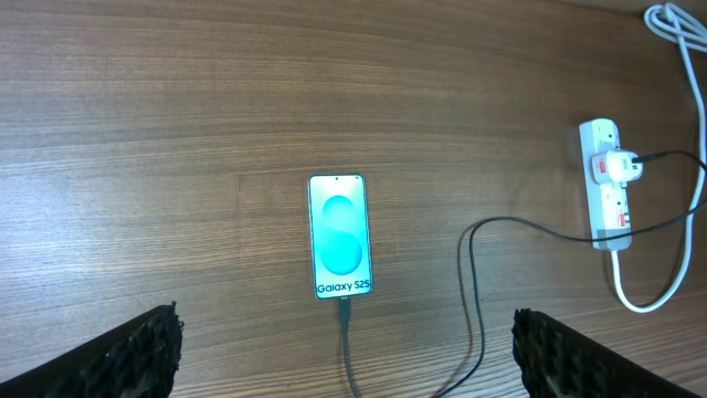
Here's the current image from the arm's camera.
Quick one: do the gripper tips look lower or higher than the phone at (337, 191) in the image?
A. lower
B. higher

A. lower

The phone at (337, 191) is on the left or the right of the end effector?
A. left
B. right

A. left

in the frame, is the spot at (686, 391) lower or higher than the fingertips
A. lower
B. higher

A. lower

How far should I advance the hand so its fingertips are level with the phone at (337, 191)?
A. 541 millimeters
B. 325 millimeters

B. 325 millimeters

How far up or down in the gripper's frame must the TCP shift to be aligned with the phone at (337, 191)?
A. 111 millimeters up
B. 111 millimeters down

B. 111 millimeters down

